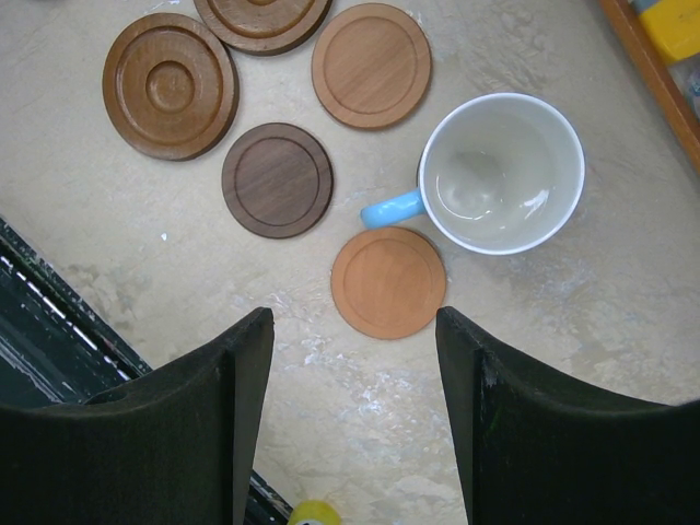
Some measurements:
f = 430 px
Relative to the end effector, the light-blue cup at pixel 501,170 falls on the right.
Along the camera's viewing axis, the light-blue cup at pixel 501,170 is 305 millimetres out.
